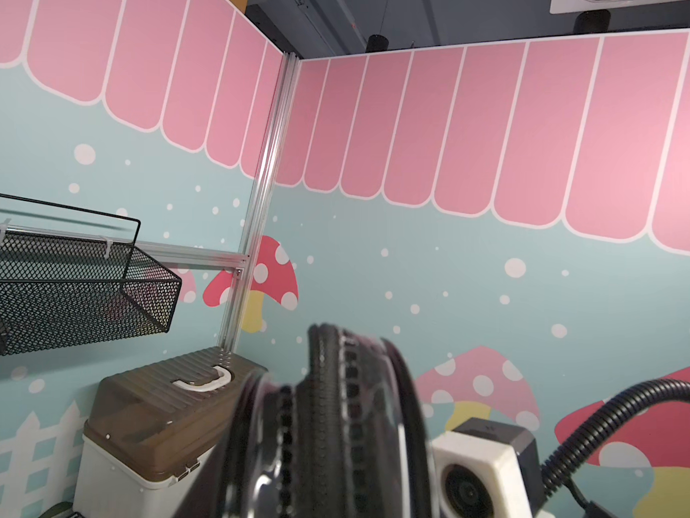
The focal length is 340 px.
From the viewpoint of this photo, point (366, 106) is 75.5 cm away.
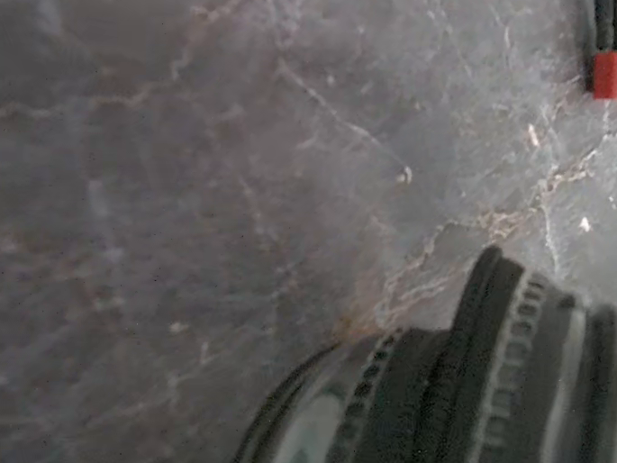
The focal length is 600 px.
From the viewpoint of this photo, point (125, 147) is 8.6 cm away.
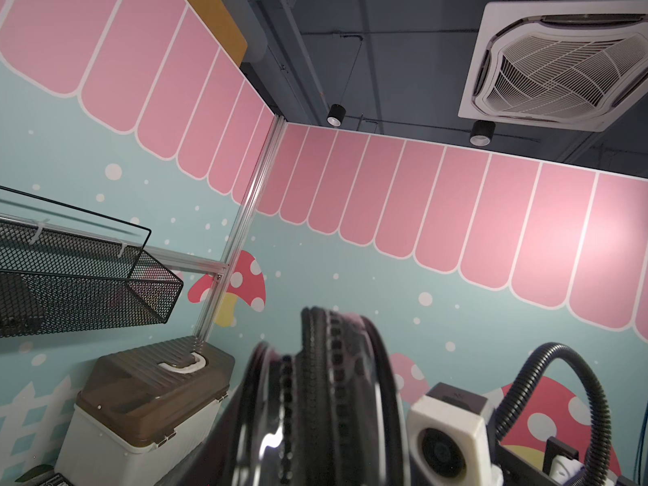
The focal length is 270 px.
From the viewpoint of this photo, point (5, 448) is 45.8 cm away.
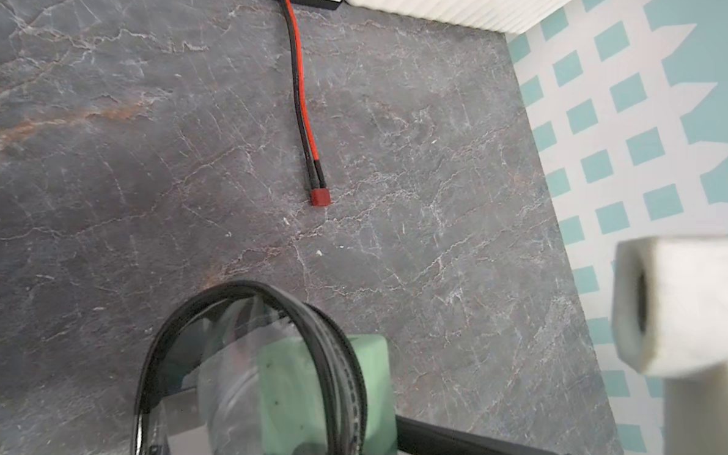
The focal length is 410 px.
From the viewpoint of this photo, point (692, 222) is 45.7 cm away.
